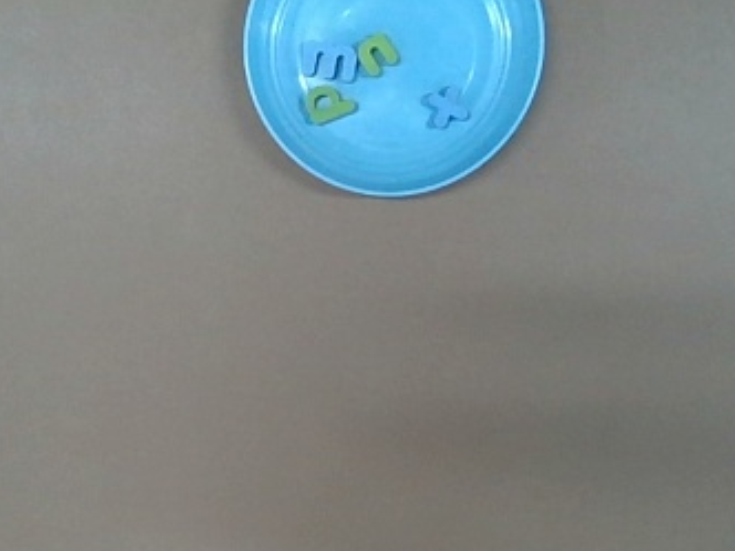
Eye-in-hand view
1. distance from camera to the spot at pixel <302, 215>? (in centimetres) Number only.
61.9
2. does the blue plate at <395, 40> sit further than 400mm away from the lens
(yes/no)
Yes.
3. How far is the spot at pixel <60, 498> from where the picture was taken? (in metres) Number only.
0.631
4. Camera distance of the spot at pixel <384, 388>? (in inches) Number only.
25.0
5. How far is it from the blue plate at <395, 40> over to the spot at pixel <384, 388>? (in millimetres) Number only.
247
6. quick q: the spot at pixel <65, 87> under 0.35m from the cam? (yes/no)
No.
